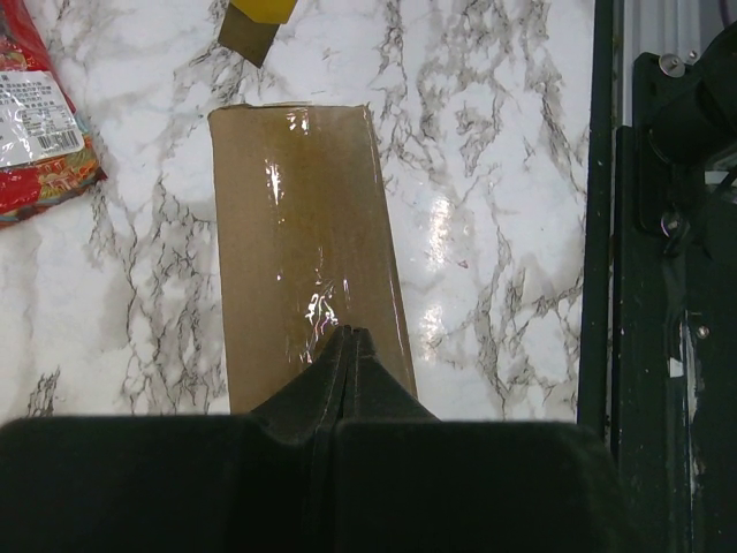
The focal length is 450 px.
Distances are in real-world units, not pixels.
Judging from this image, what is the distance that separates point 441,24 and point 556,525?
483mm

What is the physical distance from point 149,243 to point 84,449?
0.332 metres

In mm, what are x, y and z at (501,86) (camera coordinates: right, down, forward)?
(123, -184, 424)

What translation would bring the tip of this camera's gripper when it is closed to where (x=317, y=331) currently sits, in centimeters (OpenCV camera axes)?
(-1.2, -0.2, 0.4)

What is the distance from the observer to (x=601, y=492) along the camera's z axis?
3.0 cm

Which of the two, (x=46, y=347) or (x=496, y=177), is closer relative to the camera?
(x=46, y=347)

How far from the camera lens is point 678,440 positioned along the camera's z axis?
366 millimetres

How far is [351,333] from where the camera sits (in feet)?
0.454

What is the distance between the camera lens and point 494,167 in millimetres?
399

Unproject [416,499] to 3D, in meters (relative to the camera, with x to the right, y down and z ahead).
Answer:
(0.003, 0.014, 0.030)

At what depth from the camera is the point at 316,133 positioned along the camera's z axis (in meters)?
0.168

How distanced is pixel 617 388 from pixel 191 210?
371 millimetres

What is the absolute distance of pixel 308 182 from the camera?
0.163 metres

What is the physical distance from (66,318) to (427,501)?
350 mm

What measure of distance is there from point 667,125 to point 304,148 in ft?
1.291

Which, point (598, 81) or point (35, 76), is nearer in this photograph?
point (35, 76)

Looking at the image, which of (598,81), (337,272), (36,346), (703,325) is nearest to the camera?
(337,272)

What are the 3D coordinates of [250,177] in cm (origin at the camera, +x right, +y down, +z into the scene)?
(-4.3, -3.7, 16.0)

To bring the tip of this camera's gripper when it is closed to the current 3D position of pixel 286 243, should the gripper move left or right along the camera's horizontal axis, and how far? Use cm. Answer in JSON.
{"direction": "left", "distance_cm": 2.3}

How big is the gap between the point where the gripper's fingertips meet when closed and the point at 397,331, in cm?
1.8

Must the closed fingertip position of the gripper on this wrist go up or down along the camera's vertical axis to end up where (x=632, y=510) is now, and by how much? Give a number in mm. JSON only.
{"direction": "down", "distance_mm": 158}

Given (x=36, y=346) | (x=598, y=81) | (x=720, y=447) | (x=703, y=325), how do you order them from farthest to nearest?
1. (x=598, y=81)
2. (x=703, y=325)
3. (x=720, y=447)
4. (x=36, y=346)

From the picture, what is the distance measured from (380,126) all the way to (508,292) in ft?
0.585

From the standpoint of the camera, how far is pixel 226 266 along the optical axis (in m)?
0.152

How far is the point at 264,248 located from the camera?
6.10 inches

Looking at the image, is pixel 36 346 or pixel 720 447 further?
pixel 720 447

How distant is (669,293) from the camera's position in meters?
0.399
